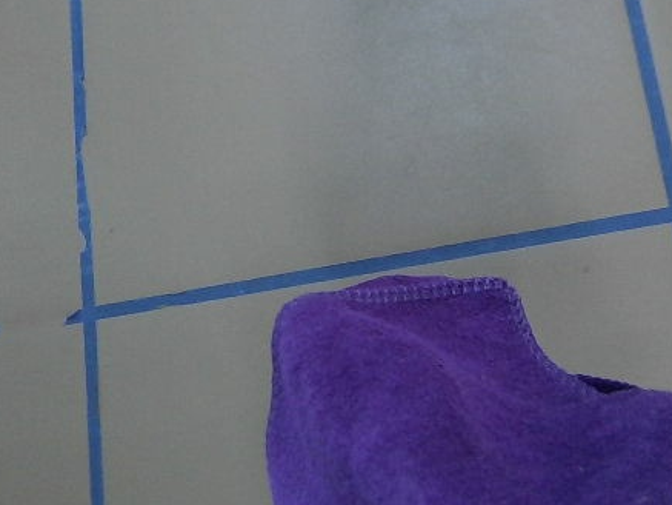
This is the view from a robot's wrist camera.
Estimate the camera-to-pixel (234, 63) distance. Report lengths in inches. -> 20 inches
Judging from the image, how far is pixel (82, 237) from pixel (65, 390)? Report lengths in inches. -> 4 inches
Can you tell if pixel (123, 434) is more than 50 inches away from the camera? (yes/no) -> no
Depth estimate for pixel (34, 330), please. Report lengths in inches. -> 20 inches
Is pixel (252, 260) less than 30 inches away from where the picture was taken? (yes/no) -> yes
